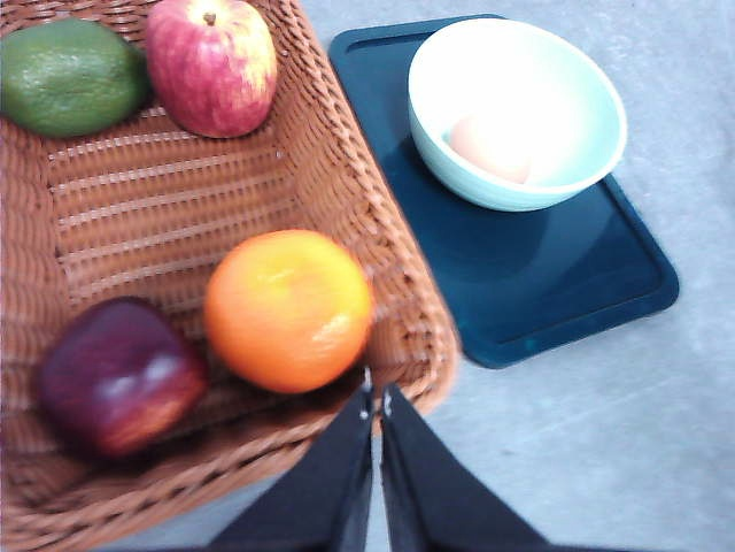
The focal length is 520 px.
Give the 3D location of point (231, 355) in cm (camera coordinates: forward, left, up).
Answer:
(22.7, 6.5, -3.5)

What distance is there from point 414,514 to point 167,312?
0.231 m

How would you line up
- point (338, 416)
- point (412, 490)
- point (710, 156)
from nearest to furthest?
point (412, 490) → point (338, 416) → point (710, 156)

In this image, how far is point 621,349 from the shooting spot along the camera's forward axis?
322 mm

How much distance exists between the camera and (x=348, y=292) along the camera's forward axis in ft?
0.764

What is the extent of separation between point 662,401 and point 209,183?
0.979 ft

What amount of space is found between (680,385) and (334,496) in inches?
11.97

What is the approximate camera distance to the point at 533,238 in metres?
0.346

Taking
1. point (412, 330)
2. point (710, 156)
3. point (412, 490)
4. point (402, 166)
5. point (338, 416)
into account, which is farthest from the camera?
point (710, 156)

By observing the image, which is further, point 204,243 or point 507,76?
point 507,76

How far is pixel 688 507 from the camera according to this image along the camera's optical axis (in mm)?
283

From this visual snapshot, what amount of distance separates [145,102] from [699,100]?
434 millimetres

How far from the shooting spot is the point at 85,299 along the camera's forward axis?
27.0cm

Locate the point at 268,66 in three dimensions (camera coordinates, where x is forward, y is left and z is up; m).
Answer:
(0.293, 0.064, 0.117)

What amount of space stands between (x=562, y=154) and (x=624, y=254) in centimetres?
7.9

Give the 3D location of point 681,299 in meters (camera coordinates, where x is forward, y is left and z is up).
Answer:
(0.347, -0.198, -0.016)

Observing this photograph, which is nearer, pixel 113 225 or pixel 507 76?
pixel 113 225

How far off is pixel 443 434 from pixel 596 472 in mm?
86

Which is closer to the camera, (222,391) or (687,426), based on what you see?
(222,391)

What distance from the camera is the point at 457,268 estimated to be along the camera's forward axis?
32.4 centimetres

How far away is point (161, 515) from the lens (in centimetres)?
18.6

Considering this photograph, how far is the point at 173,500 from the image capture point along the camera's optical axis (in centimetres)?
18.9

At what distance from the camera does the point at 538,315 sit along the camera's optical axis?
319 millimetres
